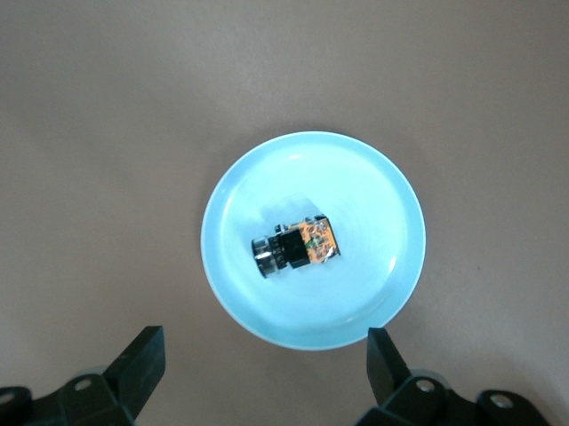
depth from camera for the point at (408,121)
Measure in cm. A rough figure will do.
29

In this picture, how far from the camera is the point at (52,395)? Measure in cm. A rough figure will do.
11

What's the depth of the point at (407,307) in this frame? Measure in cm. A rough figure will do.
32

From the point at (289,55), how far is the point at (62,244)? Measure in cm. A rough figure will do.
26

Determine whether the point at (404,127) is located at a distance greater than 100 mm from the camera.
yes

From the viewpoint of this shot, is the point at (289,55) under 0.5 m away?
yes

